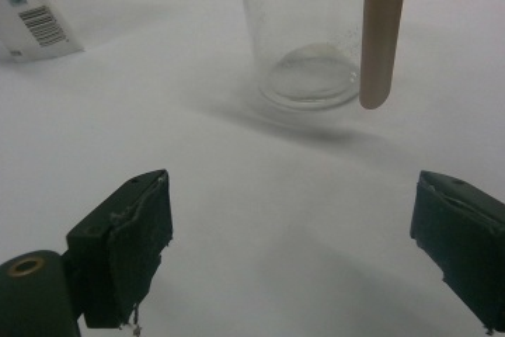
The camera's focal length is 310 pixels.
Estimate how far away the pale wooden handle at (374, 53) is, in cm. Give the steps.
True span ≈ 1.5 cm
Edges: (361, 53), (394, 55)
Span in the image = √((394 - 361)² + (55 - 53)²) = 33 px
Depth = focal length × true span / span in the image = 310 × 1.5 / 33 = 14.1 cm
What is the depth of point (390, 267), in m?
0.127
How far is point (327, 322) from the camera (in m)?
0.116
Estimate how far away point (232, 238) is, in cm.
14.5
